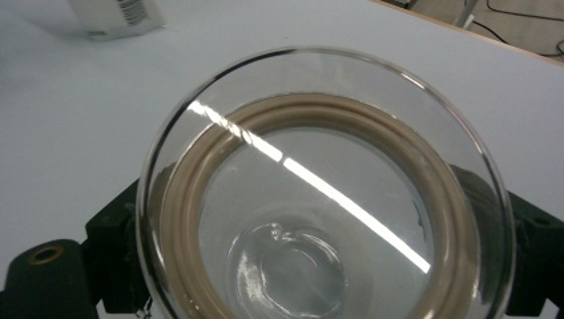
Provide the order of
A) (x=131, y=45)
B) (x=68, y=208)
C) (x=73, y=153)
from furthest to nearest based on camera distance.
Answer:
(x=131, y=45), (x=73, y=153), (x=68, y=208)

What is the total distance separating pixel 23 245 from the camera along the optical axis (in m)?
0.183

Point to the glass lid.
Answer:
(326, 133)

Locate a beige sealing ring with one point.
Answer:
[201,165]

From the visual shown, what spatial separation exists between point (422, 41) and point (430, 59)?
3.0 centimetres

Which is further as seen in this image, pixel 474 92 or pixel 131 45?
pixel 131 45

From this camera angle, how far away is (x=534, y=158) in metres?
0.225

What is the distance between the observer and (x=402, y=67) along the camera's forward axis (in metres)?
0.286

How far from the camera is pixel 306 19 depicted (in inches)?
13.12

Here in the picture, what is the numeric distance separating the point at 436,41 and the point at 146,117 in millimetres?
306

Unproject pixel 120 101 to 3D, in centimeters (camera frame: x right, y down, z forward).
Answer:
(-14.2, -5.2, 25.5)

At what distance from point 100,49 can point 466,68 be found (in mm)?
372

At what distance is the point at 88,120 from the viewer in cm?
24.2

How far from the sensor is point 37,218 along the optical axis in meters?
0.193

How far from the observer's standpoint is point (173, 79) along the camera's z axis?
272mm

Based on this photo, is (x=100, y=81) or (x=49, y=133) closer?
(x=49, y=133)

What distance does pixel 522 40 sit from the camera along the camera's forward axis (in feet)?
4.693

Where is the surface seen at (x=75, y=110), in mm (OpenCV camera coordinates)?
(-178, -43, 248)

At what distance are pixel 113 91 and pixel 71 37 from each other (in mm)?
107
